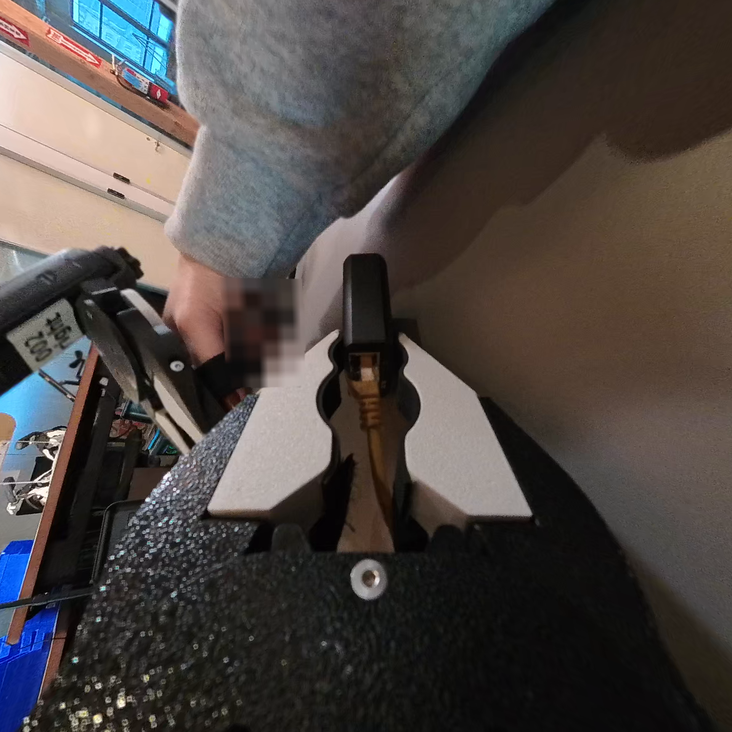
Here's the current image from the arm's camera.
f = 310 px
Along the viewing direction, how far away is the surface at column 45, row 140? Answer in a sentence.
Answer:
I'd say 322.9 cm.
Estimate depth: the surface at column 654, row 561. Tell me briefly.
Answer:
8.0 cm from the camera.
Is the camera more than 300 cm away from the surface at column 73, row 470? Return a boolean.
Answer:
false
Could you tell me how far apart the surface at column 17, row 197 and the surface at column 654, row 561 really are? Answer in a sentence.
Answer:
It's about 483.2 cm.
Looking at this photo, what's the depth of the surface at column 17, row 197? Tell me briefly.
Answer:
Roughly 299.0 cm.
Is the surface at column 325, row 352 at a shallower depth than the surface at column 157, row 475? Return a boolean.
Answer:
true
Please report the distance between the lens and the surface at column 551, row 392. Tell me briefly.
Answer:
Approximately 10.8 cm.
